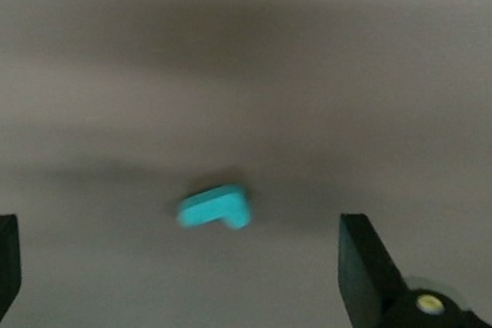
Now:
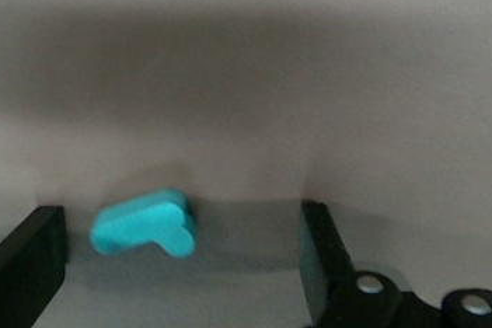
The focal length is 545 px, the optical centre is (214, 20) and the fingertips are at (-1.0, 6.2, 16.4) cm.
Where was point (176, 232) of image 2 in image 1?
[237, 212]
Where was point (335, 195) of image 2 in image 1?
[361, 182]
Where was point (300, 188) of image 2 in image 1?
[332, 173]
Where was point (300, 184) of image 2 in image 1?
[331, 170]
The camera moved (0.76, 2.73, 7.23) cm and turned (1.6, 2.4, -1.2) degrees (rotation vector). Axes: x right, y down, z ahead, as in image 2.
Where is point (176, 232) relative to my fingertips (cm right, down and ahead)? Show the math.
In image 1: (237, 212)
Lens distortion: small
Without the rotation = (237, 212) rotated by (-1.6, -2.4, 1.2) degrees = (210, 229)
Parallax in x = 210 - 176 = 34 px
Pixels from centre = 210 - 214 = -4 px
Depth = (focal length · move right - pixels from centre · move ahead) / parallax = (545 · 0.76 - (-4) · 7.23) / 34 = (414.2 - (-28.92)) / 34 = 443.12 / 34 = 13.0 cm
Right of the camera = (x - centre x) · depth / focal length = (176 - 214) · 13.0 / 545 = -0.9 cm
Down from the camera = (y - centre y) · depth / focal length = (232 - 20) · 13.0 / 545 = 5.1 cm
Offset = (right, down, depth) - fingertips = (-0.9, 5.1, 13.0) - (-1.0, 6.2, 16.4) = (0.1, -1.1, -3.4) cm
Between the fingers? maybe
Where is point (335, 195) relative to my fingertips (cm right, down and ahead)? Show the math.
In image 1: (361, 182)
Lens distortion: small
Without the rotation = (361, 182) rotated by (-1.6, -2.4, 1.2) degrees = (334, 200)
Parallax in y = 200 - 195 = 5 px, too small to triangulate
Depth ≈ 14.8 cm
Right of the camera = (x - centre x) · depth / focal length = (335 - 214) · 14.8 / 545 = 3.3 cm
Down from the camera = (y - centre y) · depth / focal length = (195 - 20) · 14.8 / 545 = 4.8 cm
Offset = (right, down, depth) - fingertips = (3.3, 4.8, 14.8) - (-1.0, 6.2, 16.4) = (4.3, -1.4, -1.6) cm
Between the fingers? maybe
